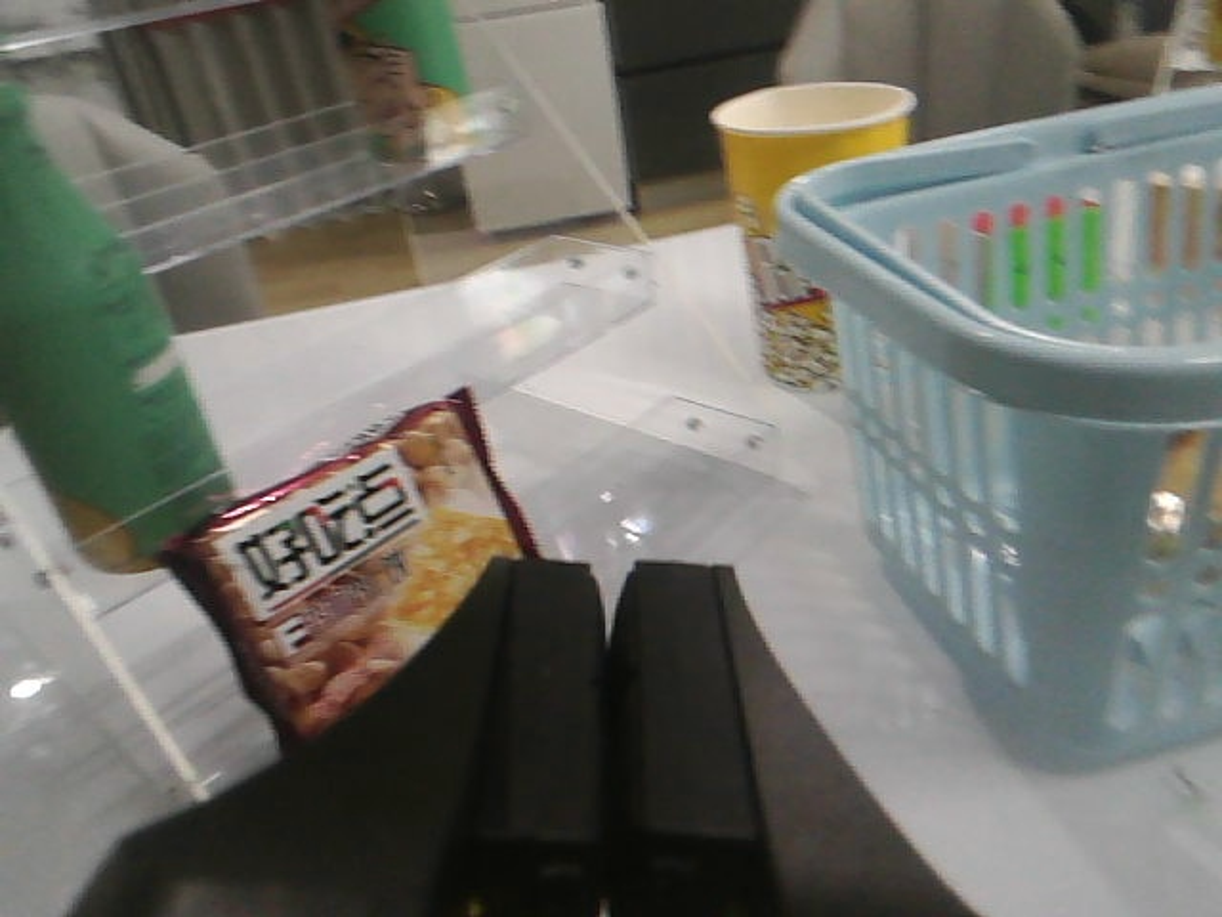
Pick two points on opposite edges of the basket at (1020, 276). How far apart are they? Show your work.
Physical size ≈ 28.0 cm
Opposite edges: (992, 131), (1120, 758)
Size in pixels = sqrt((1120 - 992)^2 + (758 - 131)^2) = 640 px
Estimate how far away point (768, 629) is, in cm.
44.1
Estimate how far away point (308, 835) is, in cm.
6.5
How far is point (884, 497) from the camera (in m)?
0.429
